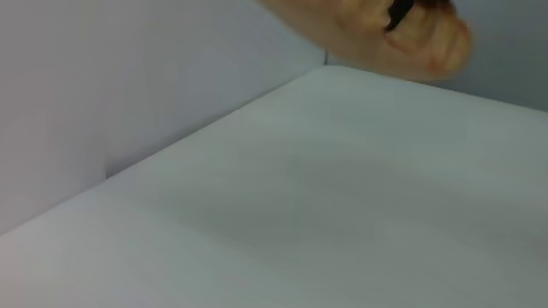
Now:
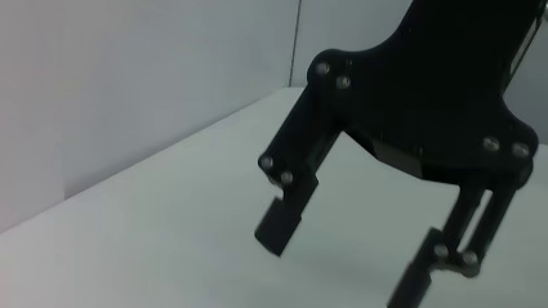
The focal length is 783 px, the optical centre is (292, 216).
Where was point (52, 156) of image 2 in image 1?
[92, 137]
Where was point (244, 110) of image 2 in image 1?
[279, 90]
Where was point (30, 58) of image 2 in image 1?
[70, 41]
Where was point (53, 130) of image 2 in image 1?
[93, 112]
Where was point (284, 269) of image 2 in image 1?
[321, 248]
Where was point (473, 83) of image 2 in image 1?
moved
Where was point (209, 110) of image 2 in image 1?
[245, 90]
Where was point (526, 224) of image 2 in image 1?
out of view
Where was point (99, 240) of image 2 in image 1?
[140, 219]
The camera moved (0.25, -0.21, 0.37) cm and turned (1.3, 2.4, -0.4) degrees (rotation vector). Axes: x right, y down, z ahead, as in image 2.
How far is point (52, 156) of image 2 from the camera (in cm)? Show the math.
In image 1: (92, 137)
Lens distortion: small
Without the rotation = (92, 137) rotated by (-1.3, -2.4, 0.4) degrees = (58, 153)
Disparity in x = 58 - 52 = 6 px, too small to triangulate
Estimated depth: about 55.2 cm
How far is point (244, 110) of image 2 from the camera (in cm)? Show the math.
In image 1: (279, 90)
Lens distortion: small
Without the rotation = (279, 90) rotated by (-1.3, -2.4, 0.4) degrees = (247, 108)
Disparity in x = 247 - 244 = 3 px, too small to triangulate
Estimated depth: about 80.4 cm
